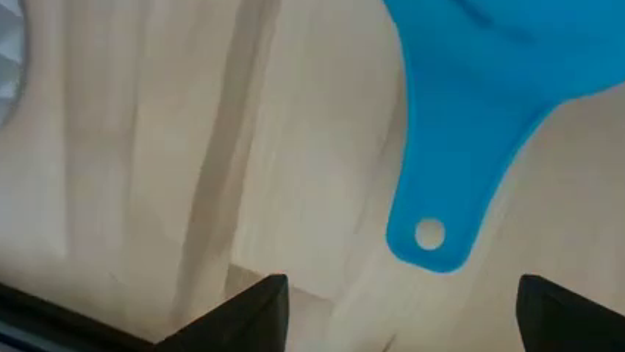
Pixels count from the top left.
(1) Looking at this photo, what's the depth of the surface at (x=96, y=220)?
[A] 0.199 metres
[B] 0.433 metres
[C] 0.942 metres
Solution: A
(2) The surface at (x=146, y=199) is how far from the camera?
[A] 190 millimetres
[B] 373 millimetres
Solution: A
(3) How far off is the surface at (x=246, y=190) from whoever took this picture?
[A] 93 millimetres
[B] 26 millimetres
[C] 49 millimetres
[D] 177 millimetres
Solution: D
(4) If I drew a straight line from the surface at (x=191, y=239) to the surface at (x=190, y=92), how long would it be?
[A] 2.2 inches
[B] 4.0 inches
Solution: A
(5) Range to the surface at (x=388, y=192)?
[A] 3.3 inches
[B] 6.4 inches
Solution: B
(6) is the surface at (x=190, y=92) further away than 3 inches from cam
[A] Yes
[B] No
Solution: A
